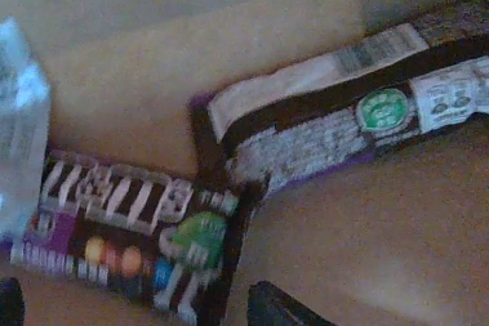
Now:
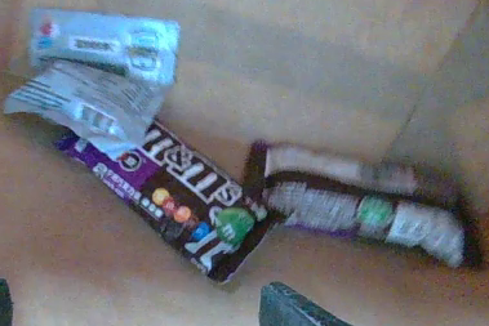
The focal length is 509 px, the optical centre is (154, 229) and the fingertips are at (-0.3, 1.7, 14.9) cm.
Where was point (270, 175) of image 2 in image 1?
[223, 138]
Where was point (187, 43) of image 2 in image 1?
[38, 34]
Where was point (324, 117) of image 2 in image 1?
[256, 20]
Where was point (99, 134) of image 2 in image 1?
out of view
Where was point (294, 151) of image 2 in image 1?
[241, 86]
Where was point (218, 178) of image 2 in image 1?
[154, 187]
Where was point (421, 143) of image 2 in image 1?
out of view
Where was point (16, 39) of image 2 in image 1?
out of view
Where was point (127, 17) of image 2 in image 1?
out of view
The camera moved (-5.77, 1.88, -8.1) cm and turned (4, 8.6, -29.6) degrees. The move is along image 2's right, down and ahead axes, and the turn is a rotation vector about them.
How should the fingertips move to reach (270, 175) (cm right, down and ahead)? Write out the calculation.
Same point in image 1: (223, 138)
Lens distortion: small
Without the rotation = (223, 138) rotated by (-4, -8.6, 29.6) degrees = (175, 200)
Parallax in x = 175 - 270 = -95 px
Pixels from centre = 175 - 154 = 21 px
Depth = (focal length * move right - pixels from centre * move ahead) / parallax = (509 * (-5.77) - 21 * (-8.1)) / (-95) = (-2936.93 - (-170.1)) / (-95) = -2766.83 / (-95) = 29.1 cm
Right of the camera = (x - centre x) * depth / focal length = (270 - 154) * 29.1 / 509 = 6.6 cm
Down from the camera = (y - centre y) * depth / focal length = (175 - 229) * 29.1 / 509 = -3.1 cm
Offset = (right, down, depth) - fingertips = (6.6, -3.1, 29.1) - (-0.3, 1.7, 14.9) = (6.9, -4.8, 14.2) cm
Between the fingers? no
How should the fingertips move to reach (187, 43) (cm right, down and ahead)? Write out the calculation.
Same point in image 1: (38, 34)
Lens distortion: small
Without the rotation = (38, 34) rotated by (-4, -8.6, 29.6) degrees = (67, 16)
Parallax in x = 67 - 187 = -120 px
Pixels from centre = 67 - 154 = -87 px
Depth = (focal length * move right - pixels from centre * move ahead) / parallax = (509 * (-5.77) - (-87) * (-8.1)) / (-120) = (-2936.93 - 704.7) / (-120) = -3641.63 / (-120) = 30.3 cm
Right of the camera = (x - centre x) * depth / focal length = (187 - 154) * 30.3 / 509 = 2.0 cm
Down from the camera = (y - centre y) * depth / focal length = (43 - 229) * 30.3 / 509 = -11.1 cm
Offset = (right, down, depth) - fingertips = (2.0, -11.1, 30.3) - (-0.3, 1.7, 14.9) = (2.3, -12.8, 15.4) cm
Between the fingers? no
